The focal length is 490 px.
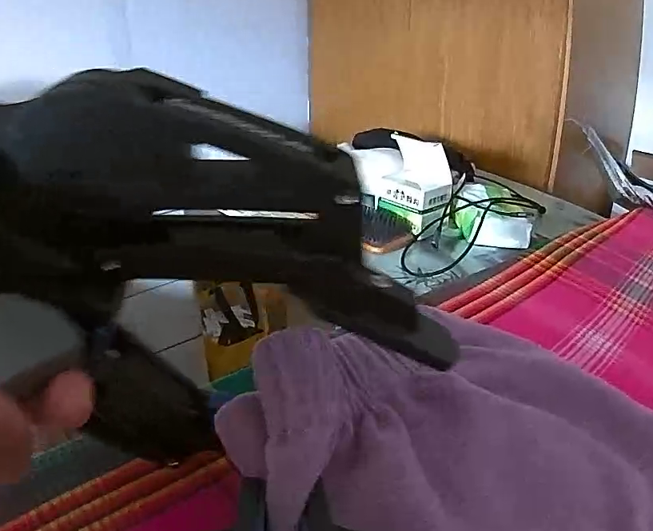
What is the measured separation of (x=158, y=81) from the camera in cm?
10.6

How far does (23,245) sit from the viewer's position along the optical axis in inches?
3.71

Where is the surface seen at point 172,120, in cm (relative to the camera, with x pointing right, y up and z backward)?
(-3.1, 3.2, -9.7)

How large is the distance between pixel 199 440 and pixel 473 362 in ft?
0.362

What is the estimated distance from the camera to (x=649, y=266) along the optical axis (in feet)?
1.196

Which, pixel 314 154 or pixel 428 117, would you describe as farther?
pixel 428 117

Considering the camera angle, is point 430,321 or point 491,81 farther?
point 491,81

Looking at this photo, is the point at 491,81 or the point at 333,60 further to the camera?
the point at 333,60

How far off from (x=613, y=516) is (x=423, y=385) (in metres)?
0.083

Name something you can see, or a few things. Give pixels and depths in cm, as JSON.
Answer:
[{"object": "tissue box", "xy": [414, 193], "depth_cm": 65.8}, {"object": "wooden wardrobe", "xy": [447, 0], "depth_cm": 99.8}, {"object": "garment", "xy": [566, 520], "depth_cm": 12.7}, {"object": "plaid sheet", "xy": [646, 279], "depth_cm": 33.8}]

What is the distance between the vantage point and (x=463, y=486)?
137 millimetres

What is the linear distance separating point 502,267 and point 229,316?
894 mm

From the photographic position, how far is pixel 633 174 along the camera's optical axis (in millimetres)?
563

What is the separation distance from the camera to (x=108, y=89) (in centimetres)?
9.3

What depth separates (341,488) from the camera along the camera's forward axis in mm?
129

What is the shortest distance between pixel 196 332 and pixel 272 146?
2.890ft

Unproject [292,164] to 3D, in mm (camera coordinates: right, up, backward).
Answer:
(-7, 22, -106)

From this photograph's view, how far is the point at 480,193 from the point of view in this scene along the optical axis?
28.65 inches
